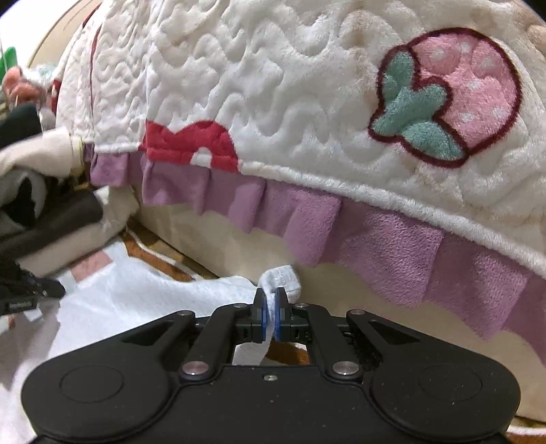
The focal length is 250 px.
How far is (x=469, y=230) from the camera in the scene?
9.3 centimetres

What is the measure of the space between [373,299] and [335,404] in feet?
0.407

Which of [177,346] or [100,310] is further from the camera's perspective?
[100,310]

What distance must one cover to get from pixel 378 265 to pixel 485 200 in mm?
71

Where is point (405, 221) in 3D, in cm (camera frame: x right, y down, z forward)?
(6.9, -0.7, 11.5)

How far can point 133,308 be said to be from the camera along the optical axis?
9.40 inches

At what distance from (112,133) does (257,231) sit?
24.6 centimetres

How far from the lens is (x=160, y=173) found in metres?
0.226

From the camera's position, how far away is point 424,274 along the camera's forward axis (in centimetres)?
11.5

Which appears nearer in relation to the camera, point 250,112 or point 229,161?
point 250,112

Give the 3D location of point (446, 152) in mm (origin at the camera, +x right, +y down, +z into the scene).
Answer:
(79, -36, 87)

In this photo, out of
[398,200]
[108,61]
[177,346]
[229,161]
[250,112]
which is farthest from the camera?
[108,61]

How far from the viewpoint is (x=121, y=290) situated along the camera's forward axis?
0.263m

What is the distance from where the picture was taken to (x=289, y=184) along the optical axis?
6.25 inches

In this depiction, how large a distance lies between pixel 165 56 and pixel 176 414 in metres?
0.238

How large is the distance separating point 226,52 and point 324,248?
0.150 m

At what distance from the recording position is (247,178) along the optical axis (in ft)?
0.598

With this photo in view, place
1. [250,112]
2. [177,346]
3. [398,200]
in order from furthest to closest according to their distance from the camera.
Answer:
[250,112] > [398,200] > [177,346]

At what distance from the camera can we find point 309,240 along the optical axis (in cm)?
16.0

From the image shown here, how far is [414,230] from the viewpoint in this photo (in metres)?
0.113

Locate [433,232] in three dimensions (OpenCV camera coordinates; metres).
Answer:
(0.081, -0.001, 0.106)

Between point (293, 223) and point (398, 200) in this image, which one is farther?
point (293, 223)

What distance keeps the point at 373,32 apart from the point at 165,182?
21.4 centimetres
